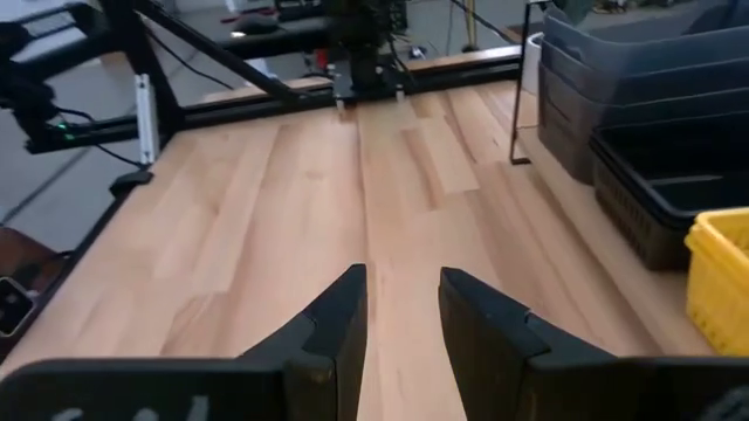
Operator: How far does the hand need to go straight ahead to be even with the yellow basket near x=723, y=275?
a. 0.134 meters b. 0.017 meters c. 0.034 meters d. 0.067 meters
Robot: d.
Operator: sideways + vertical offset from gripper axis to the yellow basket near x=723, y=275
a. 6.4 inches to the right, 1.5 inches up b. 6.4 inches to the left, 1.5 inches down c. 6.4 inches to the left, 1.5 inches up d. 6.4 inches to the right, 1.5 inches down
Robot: d.
